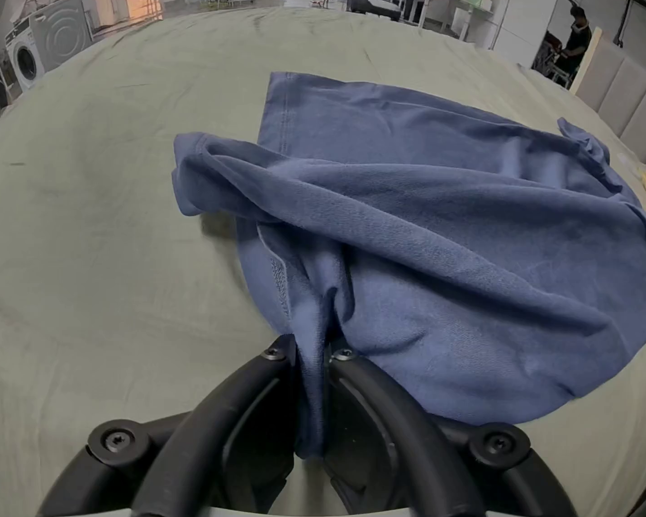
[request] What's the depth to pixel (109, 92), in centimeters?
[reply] 18.7 cm.
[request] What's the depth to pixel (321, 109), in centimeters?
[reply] 17.3 cm.
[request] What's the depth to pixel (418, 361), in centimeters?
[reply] 9.7 cm.
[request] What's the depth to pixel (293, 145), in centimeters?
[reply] 15.3 cm.
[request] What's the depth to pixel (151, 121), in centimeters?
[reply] 15.7 cm.
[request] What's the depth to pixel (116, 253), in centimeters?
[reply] 10.4 cm.
